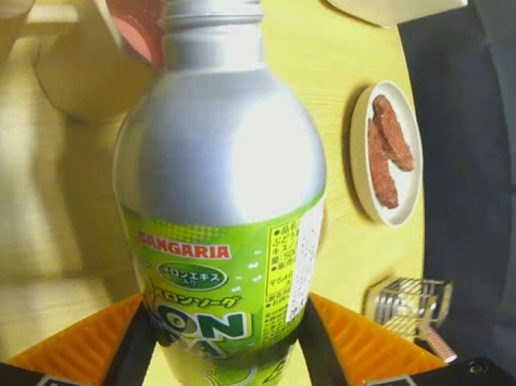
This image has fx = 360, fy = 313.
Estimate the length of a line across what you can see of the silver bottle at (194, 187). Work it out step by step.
True size ≈ 5.7 cm
Edges: (118, 208), (324, 154)
Size in the image = sqrt((324 - 118)^2 + (208 - 154)^2) = 213 px
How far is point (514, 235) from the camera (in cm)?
49.8
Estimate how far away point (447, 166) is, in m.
0.603
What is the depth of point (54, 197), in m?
0.213
